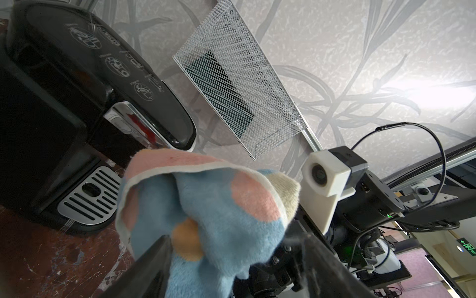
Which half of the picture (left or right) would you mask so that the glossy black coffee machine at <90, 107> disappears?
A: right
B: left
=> B
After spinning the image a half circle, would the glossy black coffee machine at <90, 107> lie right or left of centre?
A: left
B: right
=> B
